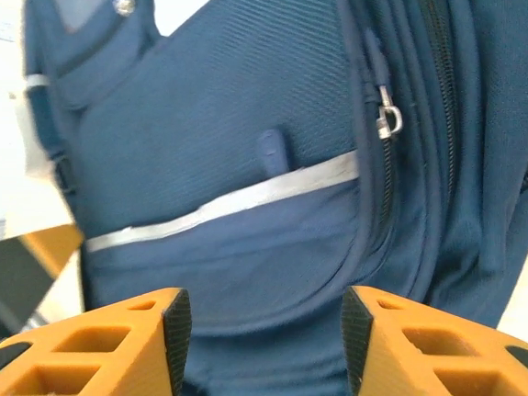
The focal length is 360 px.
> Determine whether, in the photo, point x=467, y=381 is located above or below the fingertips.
In the photo, point x=467, y=381 is below the fingertips.
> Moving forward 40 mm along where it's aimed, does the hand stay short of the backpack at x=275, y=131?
Yep.
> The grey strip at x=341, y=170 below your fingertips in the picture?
Nope.
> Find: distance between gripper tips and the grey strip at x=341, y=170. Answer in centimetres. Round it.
7 cm away.
